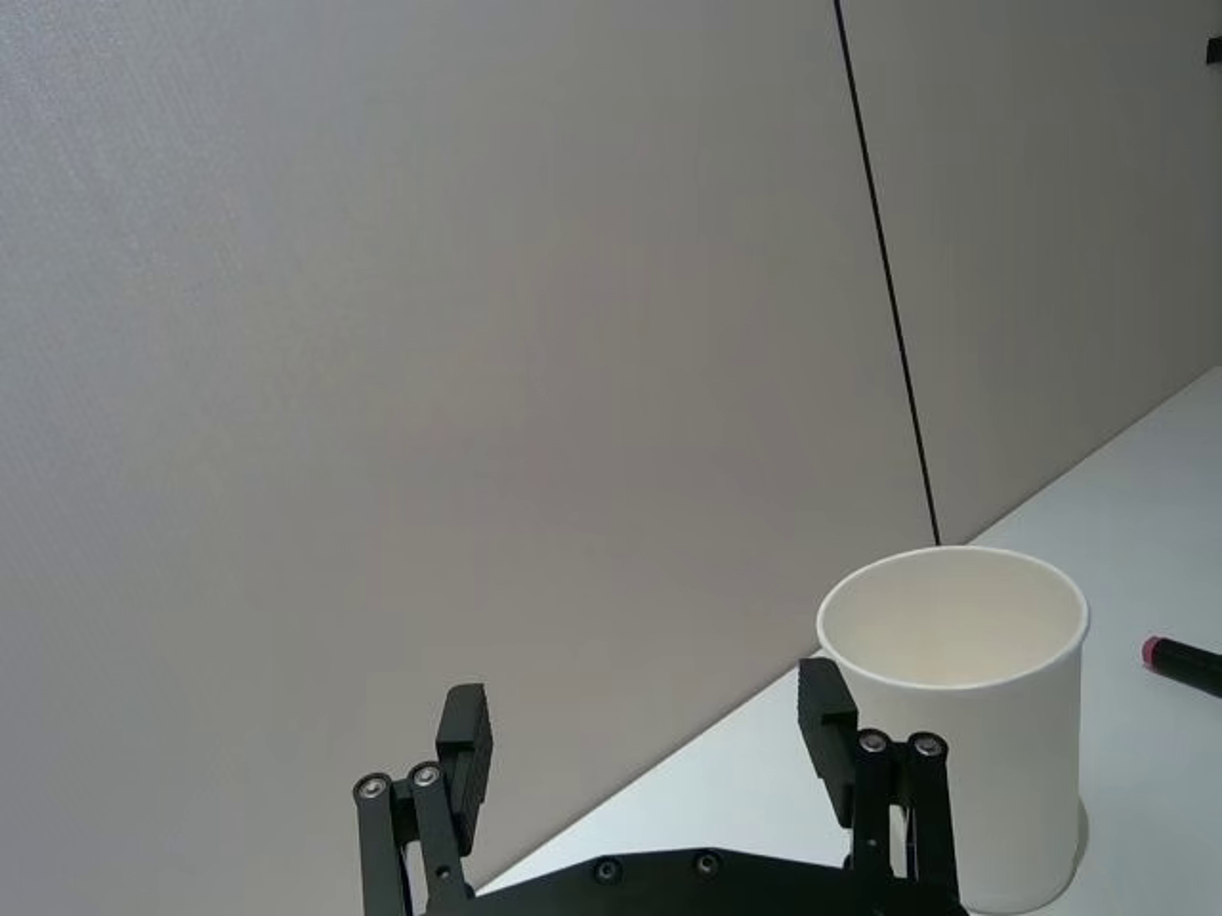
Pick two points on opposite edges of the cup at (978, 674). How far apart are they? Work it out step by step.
Real size ≈ 12.6 cm
Edge pixels: (916, 552), (1074, 859)
Size in the image = sqrt((1074 - 916)^2 + (859 - 552)^2) = 345 px
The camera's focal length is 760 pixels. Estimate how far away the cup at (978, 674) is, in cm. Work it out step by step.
Distance from the camera = focal length * real size / size in the image = 760 * 12.6 / 345 = 27.8 cm
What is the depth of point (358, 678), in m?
0.307
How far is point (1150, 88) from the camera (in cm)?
55.5
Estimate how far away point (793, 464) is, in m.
0.417
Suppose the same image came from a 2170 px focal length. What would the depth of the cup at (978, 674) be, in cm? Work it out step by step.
Distance from the camera = focal length * real size / size in the image = 2170 * 12.6 / 345 = 79.3 cm
